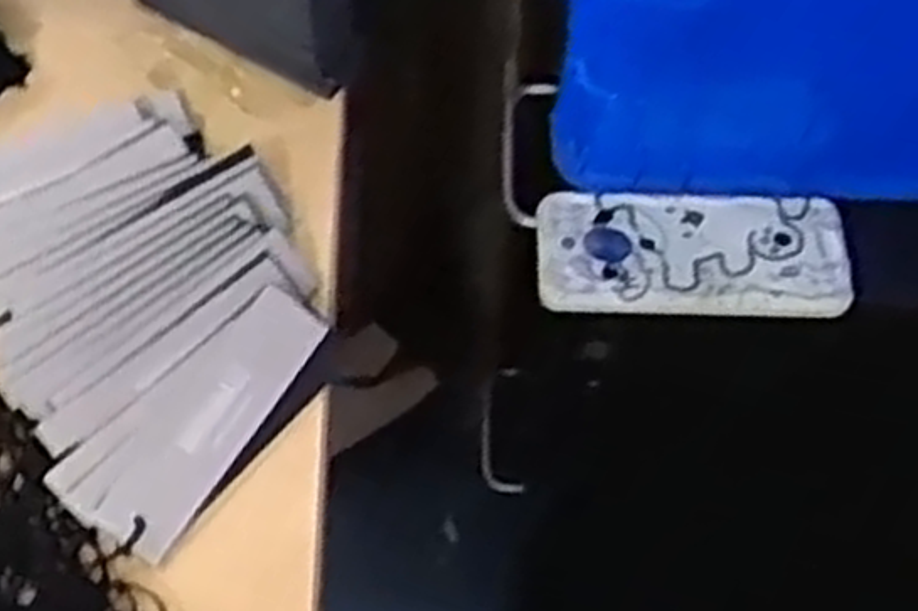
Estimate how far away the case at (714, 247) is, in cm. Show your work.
Opposite edges: (537, 251), (850, 259)
True size: about 17.2 cm
Size in pixels = sqrt((850 - 537)^2 + (259 - 251)^2) = 313 px
Focal length: about 1320 px
Depth = focal length * true size / size in pixels = 1320 * 17.2 / 313 = 72.5 cm
